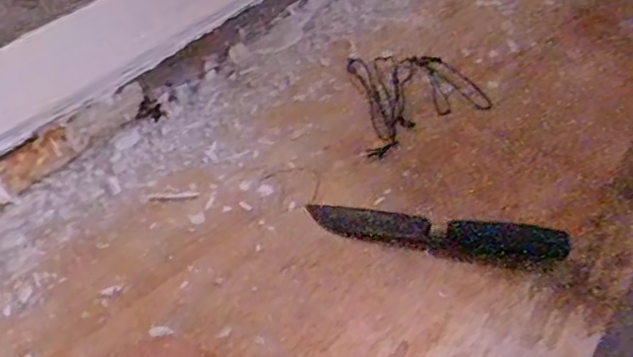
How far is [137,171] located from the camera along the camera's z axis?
1.931 feet

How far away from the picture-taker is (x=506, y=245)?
0.50m

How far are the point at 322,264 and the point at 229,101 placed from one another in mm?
222

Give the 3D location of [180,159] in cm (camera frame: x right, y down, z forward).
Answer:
(-12.6, -1.8, 60.3)

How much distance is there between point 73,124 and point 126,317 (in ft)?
0.63

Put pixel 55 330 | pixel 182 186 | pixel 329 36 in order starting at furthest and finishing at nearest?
pixel 329 36
pixel 182 186
pixel 55 330

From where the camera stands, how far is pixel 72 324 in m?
0.48

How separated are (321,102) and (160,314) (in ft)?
0.92

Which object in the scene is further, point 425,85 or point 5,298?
point 425,85

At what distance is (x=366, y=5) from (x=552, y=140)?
29.2 centimetres

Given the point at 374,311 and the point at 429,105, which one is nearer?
the point at 374,311

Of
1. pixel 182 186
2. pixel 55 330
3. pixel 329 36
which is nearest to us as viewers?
pixel 55 330

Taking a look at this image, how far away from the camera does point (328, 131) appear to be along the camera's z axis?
0.63 m

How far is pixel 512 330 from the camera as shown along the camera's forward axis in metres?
0.48

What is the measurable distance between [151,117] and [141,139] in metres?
0.03

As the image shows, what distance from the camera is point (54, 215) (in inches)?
21.84

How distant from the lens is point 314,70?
2.293ft

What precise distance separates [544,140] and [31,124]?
0.48m

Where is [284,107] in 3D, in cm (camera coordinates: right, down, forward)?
(-3.3, -7.4, 66.0)

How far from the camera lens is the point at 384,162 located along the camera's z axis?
1.985 ft

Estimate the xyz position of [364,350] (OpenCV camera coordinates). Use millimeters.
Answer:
(36, 128, 478)

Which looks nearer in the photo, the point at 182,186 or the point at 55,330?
the point at 55,330

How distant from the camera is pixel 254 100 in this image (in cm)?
66.4
